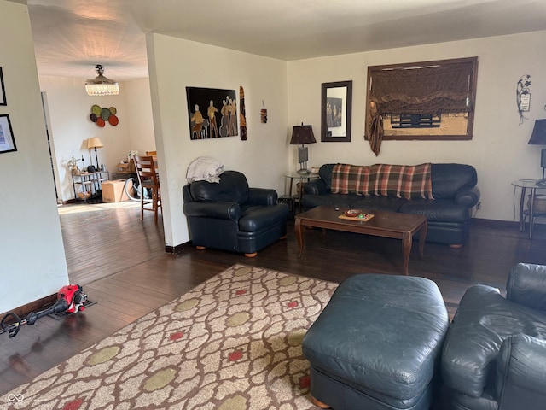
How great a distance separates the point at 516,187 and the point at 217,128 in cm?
390

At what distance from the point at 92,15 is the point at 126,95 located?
18.7ft

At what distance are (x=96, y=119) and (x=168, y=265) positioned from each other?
538 centimetres

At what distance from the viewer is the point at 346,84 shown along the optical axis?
5613 mm

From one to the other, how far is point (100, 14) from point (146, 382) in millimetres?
2890

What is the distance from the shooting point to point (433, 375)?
1.69 meters

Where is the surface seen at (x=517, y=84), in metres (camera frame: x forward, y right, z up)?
(4.59, 3.00, 1.48)

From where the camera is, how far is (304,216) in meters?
3.89

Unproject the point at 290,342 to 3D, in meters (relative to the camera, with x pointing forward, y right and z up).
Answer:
(2.47, 0.12, -0.91)

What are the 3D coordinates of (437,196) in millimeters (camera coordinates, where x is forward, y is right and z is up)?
(4688, 2061, 112)

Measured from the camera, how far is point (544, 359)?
1.31m

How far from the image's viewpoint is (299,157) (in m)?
6.02

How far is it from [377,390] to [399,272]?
2.06 meters

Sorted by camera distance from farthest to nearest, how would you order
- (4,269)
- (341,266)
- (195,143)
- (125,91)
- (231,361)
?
(125,91) > (195,143) > (341,266) > (4,269) > (231,361)

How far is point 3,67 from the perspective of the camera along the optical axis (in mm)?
2766

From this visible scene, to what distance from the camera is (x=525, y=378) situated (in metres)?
1.33

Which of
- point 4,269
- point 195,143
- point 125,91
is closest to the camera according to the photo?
point 4,269

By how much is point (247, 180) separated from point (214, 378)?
350 centimetres

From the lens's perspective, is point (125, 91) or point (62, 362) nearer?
point (62, 362)

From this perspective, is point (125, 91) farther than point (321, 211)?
Yes

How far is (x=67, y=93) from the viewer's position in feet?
24.4

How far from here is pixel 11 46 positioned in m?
2.80

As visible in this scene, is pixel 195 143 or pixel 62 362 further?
pixel 195 143
